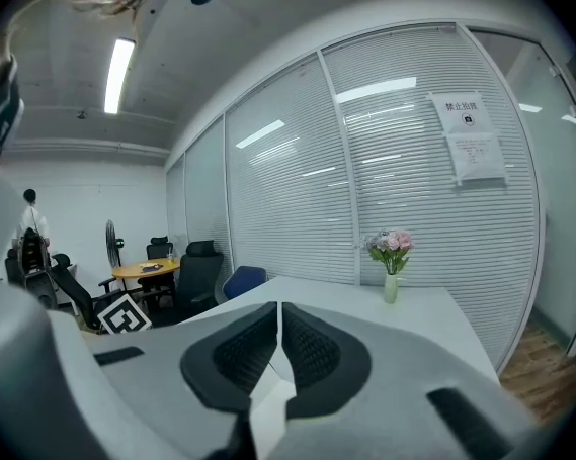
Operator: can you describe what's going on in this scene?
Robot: it's an office-like room seen past a dark gripper, with a long white surface below and a wall of glass panels with blinds. a vase of flowers stands on the surface and paper notices are stuck to the glass. further back there are office chairs, a table, a fan and a person by the wall.
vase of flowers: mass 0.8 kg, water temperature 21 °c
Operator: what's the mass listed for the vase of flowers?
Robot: 0.8 kg
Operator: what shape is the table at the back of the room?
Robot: its top looks rounded.
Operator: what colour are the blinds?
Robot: they're white.
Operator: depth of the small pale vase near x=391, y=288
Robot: Close to 55.5 cm.
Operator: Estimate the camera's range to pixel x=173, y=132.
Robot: Estimated at 228.0 cm.
